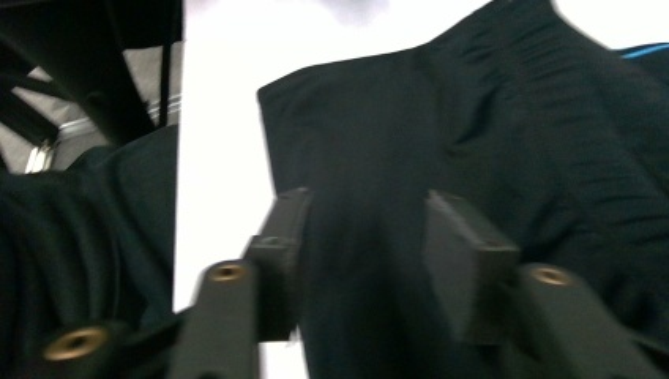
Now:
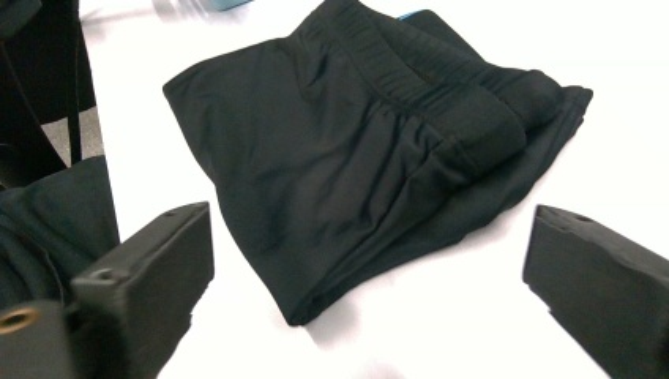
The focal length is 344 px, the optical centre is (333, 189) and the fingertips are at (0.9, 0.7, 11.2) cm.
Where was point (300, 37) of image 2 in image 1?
[452, 55]
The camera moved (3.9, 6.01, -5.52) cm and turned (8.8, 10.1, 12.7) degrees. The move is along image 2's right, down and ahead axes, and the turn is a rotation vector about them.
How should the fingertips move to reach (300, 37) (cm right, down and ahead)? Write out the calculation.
In image 1: (452, 55)
Lens distortion: small
With the camera's turn undone = (452, 55) rotated by (-8.8, -10.1, -12.7) degrees = (360, 102)
Shift in y = 102 − 37 = 65 px
Pixels from centre = 102 − 189 = -87 px
Depth = (focal length × move down − pixels from centre × move ahead) / shift = (344 × 6.01 − (-87) × (-5.52)) / 65 = (2067.44 − 480.24) / 65 = 1587.2 / 65 = 24.4 cm
Right of the camera = (x − centre x) × depth / focal length = (300 − 333) × 24.4 / 344 = -2.3 cm
Down from the camera = (y − centre y) × depth / focal length = (37 − 189) × 24.4 / 344 = -10.8 cm
Offset = (right, down, depth) − fingertips = (-2.3, -10.8, 24.4) − (0.9, 0.7, 11.2) = (-3.2, -11.5, 13.2) cm
Between the fingers? no
